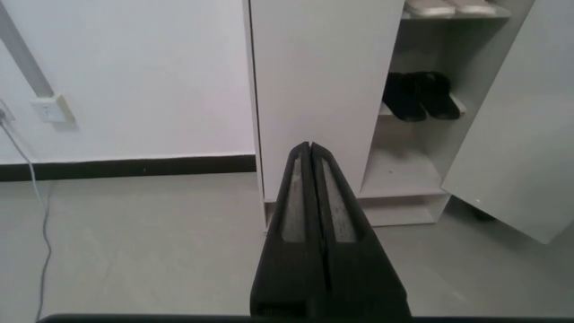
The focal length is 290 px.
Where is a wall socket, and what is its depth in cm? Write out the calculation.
Pixel: (53, 109)
Opposite edges: (49, 97), (54, 122)
Apparent size = sqrt((54 - 49)**2 + (122 - 97)**2) = 25 px
Physical size ~ 7.5 cm
Distance from the camera = focal length * physical size / apparent size = 290 * 7.5 / 25 = 87.0 cm
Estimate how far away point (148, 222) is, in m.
0.899
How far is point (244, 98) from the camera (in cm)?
86.8
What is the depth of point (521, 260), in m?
0.824
